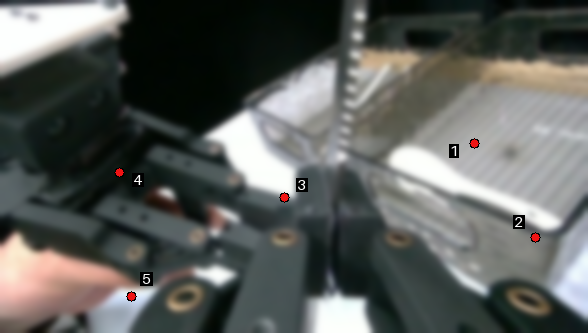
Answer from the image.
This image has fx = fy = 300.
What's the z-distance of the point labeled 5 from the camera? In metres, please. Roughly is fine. 0.30 metres
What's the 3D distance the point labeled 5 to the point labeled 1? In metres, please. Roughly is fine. 0.38 metres
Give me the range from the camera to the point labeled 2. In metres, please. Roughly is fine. 0.14 metres
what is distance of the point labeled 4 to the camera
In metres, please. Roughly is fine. 0.14 metres
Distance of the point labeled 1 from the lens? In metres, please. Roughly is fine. 0.30 metres
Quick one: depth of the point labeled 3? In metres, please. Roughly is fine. 0.14 metres
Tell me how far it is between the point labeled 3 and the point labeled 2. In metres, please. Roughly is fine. 0.12 metres
